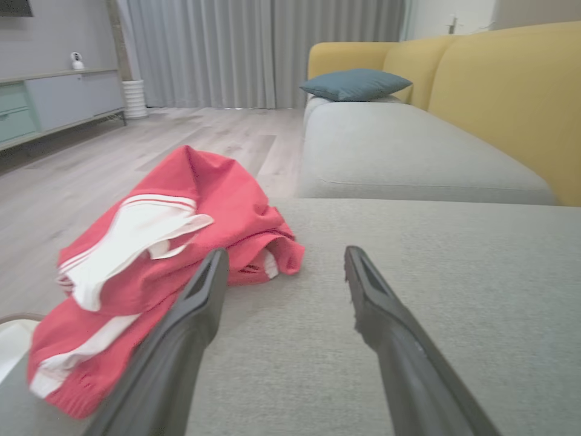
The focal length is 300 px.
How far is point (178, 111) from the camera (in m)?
3.525
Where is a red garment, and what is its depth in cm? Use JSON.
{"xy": [236, 194], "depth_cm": 31.6}
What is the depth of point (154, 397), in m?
0.057
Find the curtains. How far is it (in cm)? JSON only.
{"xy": [260, 55], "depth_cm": 338.1}
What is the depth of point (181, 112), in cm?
337.9
